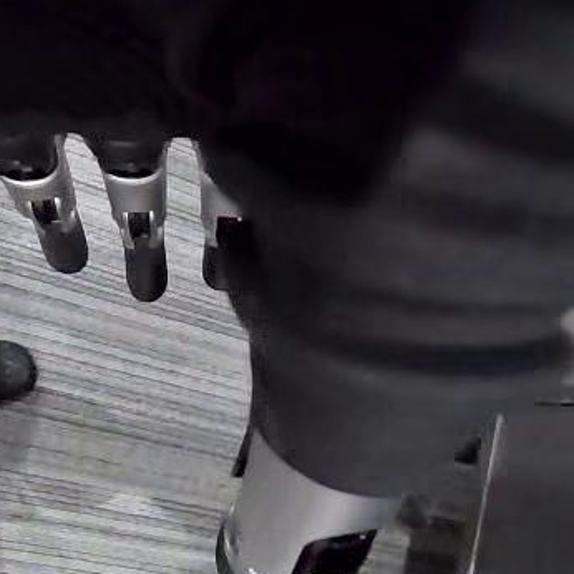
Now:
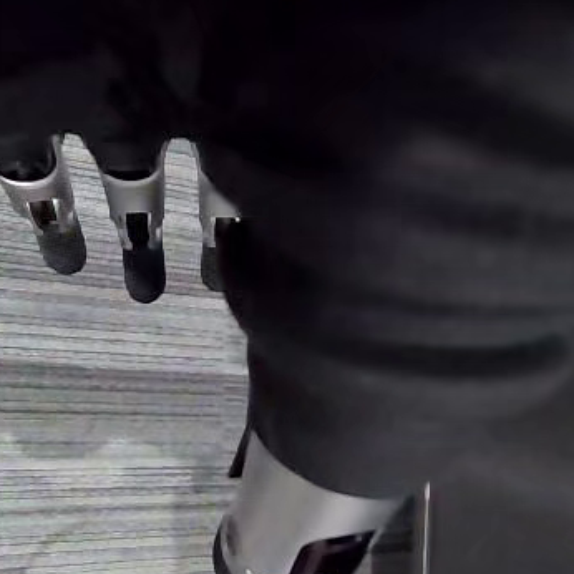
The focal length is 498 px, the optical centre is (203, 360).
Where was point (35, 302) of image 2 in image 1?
[101, 321]
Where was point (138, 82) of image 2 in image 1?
on the gripper
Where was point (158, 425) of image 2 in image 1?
[192, 462]
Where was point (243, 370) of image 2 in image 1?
hidden
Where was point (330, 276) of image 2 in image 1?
on the gripper
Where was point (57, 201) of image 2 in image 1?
on the gripper
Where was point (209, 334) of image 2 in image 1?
hidden
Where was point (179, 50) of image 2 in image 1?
on the gripper
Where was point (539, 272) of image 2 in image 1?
on the gripper
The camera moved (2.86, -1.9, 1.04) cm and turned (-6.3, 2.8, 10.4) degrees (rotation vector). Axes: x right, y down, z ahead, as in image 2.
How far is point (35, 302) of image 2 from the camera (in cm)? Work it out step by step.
In image 1: (101, 321)
Lens distortion: small
Without the rotation = (101, 321) rotated by (6.3, -2.8, -10.4) degrees = (63, 287)
Parallax in x = 63 - 35 = 28 px
Pixels from centre = 63 - 203 = -140 px
Depth = (focal length * move right - pixels from centre * move ahead) / parallax = (498 * 2.86 - (-140) * 1.04) / 28 = (1424.28 - (-145.6)) / 28 = 1569.88 / 28 = 56.1 cm
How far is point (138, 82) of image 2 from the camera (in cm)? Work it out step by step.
In image 1: it moves with the camera, so can't triangulate
Estimated depth ≈ 8.4 cm
